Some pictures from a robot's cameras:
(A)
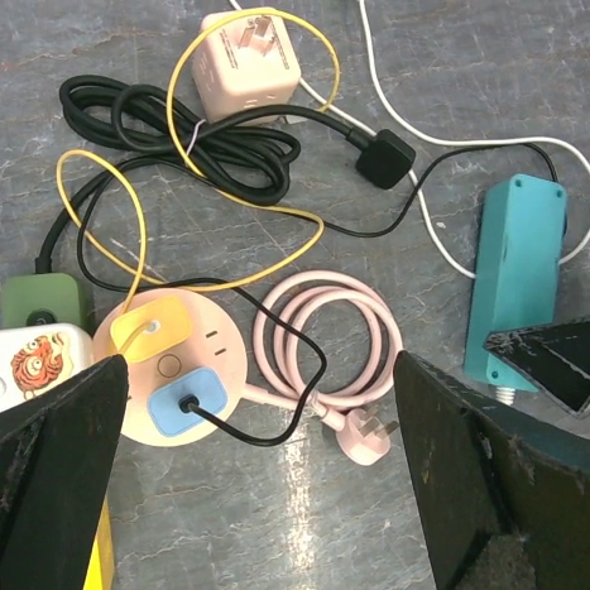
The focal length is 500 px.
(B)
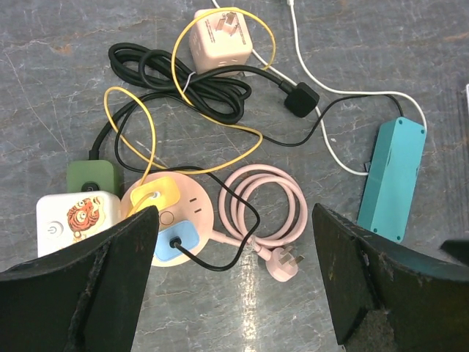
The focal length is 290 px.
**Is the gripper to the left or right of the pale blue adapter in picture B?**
left

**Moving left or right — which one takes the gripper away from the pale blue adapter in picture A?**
left

